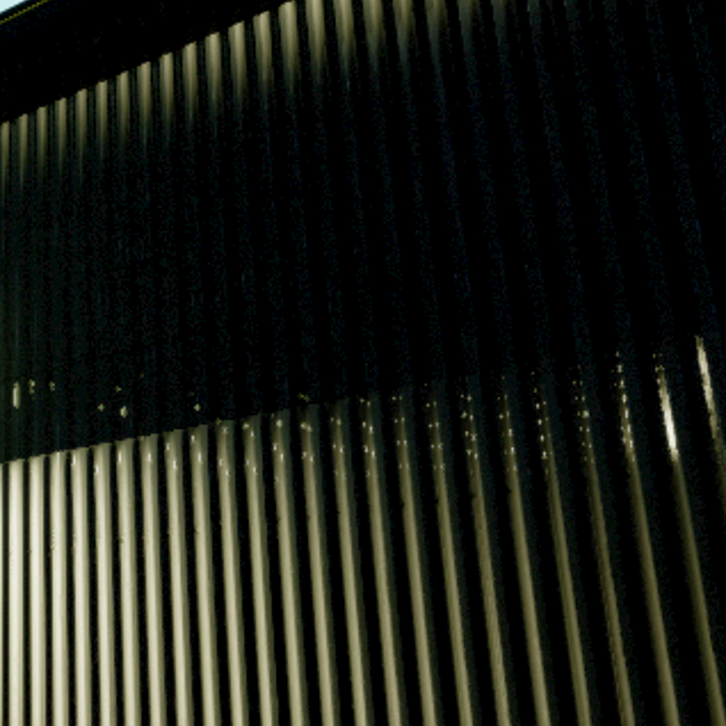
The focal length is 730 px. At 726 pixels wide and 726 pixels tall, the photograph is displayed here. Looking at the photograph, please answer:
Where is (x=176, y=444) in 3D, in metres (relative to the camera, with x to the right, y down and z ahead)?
(-0.51, 0.23, 1.99)

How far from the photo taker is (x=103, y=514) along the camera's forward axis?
6.64 ft

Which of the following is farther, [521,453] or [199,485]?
[199,485]

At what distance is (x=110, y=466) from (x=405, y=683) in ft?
3.39

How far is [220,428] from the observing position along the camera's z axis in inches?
76.6

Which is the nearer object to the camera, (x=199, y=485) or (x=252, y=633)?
(x=252, y=633)

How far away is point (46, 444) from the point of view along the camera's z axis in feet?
7.11

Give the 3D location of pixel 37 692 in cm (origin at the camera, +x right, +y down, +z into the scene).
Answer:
(-93, 95, 197)

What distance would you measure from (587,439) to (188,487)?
1037mm

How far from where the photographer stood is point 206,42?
89.6 inches

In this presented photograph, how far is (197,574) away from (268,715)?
404mm

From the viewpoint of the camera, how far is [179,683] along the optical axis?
1.81 metres

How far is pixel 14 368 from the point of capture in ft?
7.49

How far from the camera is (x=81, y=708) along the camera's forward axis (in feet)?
6.25

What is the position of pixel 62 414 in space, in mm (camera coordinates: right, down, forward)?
(-903, 163, 2168)

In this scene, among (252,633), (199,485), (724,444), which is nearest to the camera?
(724,444)

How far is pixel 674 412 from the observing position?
1537 millimetres

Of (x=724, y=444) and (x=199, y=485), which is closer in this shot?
(x=724, y=444)

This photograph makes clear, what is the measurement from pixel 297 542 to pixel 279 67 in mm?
1321

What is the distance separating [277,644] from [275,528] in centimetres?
29

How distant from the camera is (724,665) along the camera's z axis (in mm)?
1385

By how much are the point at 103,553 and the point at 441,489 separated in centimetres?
100

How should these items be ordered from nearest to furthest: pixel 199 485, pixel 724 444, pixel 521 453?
pixel 724 444
pixel 521 453
pixel 199 485
